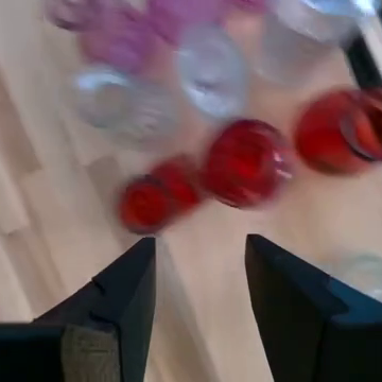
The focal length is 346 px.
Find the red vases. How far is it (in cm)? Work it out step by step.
Position in the image: (248, 159)
Opposite edges: (220, 200), (274, 128)
Size in the image = √((274 - 220)² + (200 - 128)²) = 90 px
Real size ≈ 4.9 cm
Distance = focal length × real size / size in the image = 346 × 4.9 / 90 = 18.8 cm
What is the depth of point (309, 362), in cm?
6.6
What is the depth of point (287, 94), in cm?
28.8
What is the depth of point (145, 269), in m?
0.081
